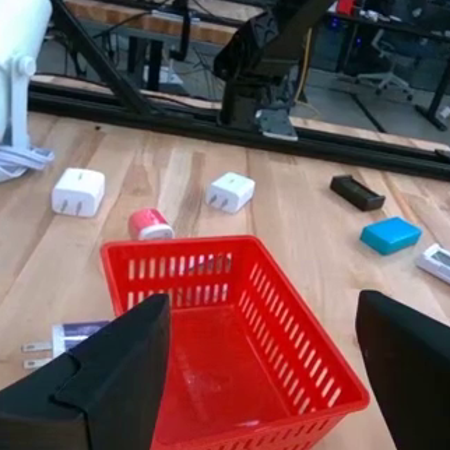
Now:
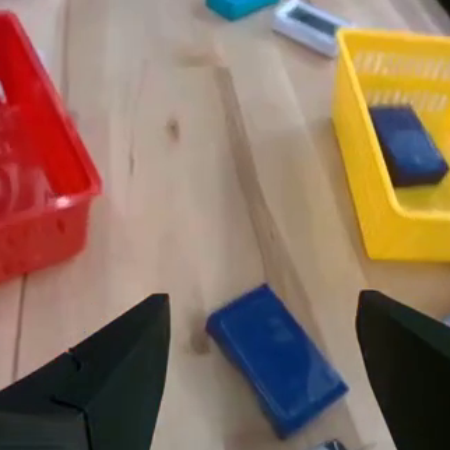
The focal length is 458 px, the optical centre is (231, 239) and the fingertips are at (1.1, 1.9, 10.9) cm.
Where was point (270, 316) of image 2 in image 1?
out of view
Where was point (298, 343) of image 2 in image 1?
out of view
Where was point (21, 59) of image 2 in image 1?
[260, 272]
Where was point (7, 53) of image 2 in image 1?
[243, 266]
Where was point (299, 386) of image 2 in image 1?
out of view
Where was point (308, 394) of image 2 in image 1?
out of view
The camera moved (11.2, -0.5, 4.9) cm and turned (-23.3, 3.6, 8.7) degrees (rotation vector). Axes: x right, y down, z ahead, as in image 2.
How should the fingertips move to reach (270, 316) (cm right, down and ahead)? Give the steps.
Match in image 1: out of view, so can't triangulate
Estimated depth ≈ 20.9 cm
Right of the camera = (x - centre x) × depth / focal length = (270 - 231) × 20.9 / 458 = 1.8 cm
Down from the camera = (y - centre y) × depth / focal length = (316 - 239) × 20.9 / 458 = 3.5 cm
From the fingertips = (right, down, depth) - fingertips = (1.8, 3.5, 20.9) - (1.1, 1.9, 10.9) = (0.7, 1.6, 10.0) cm
Between the fingers? no
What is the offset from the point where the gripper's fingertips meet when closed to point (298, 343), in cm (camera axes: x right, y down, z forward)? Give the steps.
Match in image 1: out of view, so can't triangulate
Estimated depth ≈ 20.2 cm
Right of the camera = (x - centre x) × depth / focal length = (298 - 231) × 20.2 / 458 = 3.0 cm
Down from the camera = (y - centre y) × depth / focal length = (343 - 239) × 20.2 / 458 = 4.6 cm
From the fingertips = (right, down, depth) - fingertips = (3.0, 4.6, 20.2) - (1.1, 1.9, 10.9) = (1.9, 2.7, 9.3) cm
Between the fingers? no
